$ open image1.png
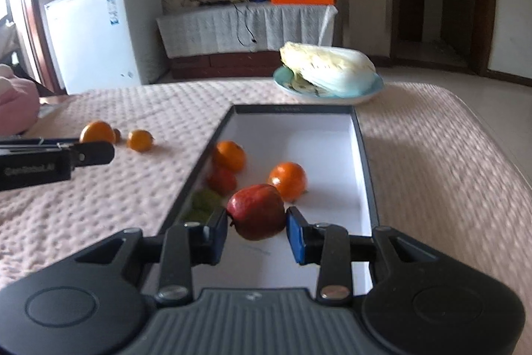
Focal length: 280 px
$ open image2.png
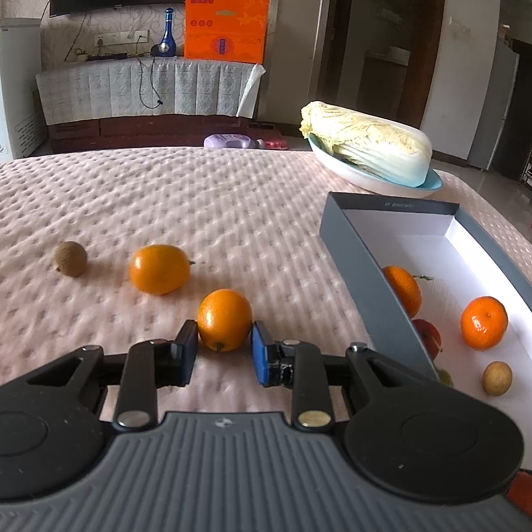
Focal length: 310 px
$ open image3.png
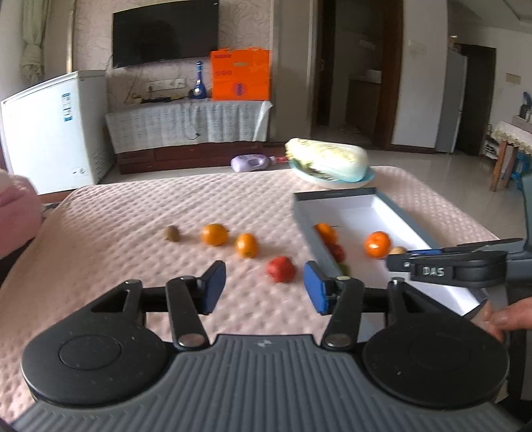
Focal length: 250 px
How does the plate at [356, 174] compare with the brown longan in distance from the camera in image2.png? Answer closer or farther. farther
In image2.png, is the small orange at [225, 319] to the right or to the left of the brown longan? right
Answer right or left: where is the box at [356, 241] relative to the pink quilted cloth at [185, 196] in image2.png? right
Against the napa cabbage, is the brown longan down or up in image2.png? down
